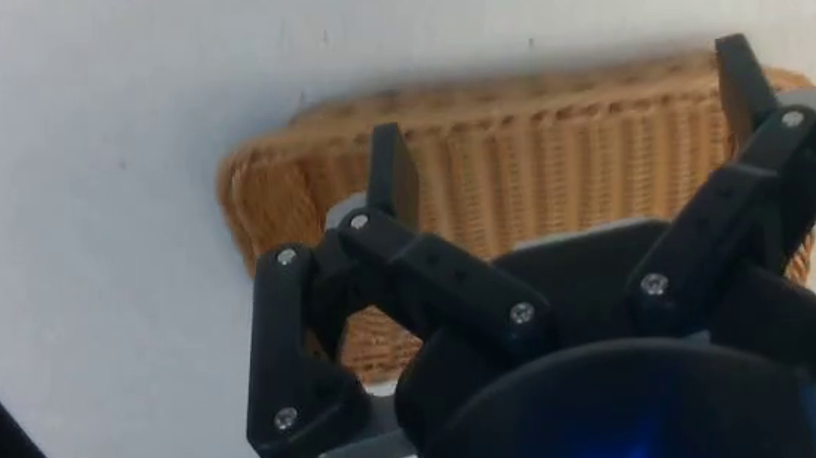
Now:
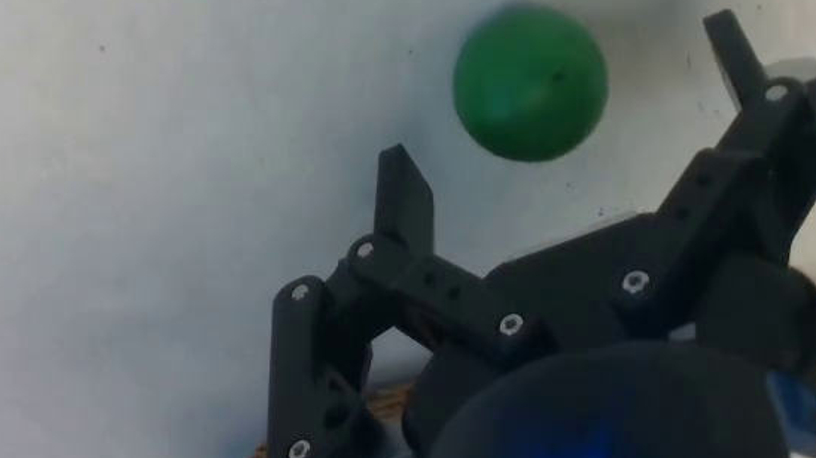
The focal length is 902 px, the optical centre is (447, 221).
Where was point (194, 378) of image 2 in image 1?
[243, 57]
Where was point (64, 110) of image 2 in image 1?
out of view
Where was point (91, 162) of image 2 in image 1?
out of view
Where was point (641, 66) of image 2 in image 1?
out of view
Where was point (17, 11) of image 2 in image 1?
out of view
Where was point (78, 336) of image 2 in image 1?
out of view
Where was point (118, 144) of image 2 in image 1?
out of view
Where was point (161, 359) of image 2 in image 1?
[224, 29]
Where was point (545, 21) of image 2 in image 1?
out of view
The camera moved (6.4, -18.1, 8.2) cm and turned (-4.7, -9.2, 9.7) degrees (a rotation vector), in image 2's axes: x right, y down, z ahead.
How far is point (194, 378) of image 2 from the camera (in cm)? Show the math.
Match in image 1: (243, 57)
Lens distortion: small
With the camera's turn undone = (243, 57) rotated by (4.7, 9.2, -9.7) degrees = (358, 9)
Parallax in y = 9 - 378 = -369 px
Pixels from centre = 9 - 221 = -212 px
Depth = (focal length · move down - pixels from centre · move ahead) / parallax = (902 · (-18.1) - (-212) · 8.2) / (-369) = (-16326.2 - (-1738.4)) / (-369) = -14587.8 / (-369) = 39.5 cm
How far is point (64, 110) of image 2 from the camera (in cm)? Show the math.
Match in image 1: out of view, so can't triangulate
Estimated depth ≈ 29.3 cm
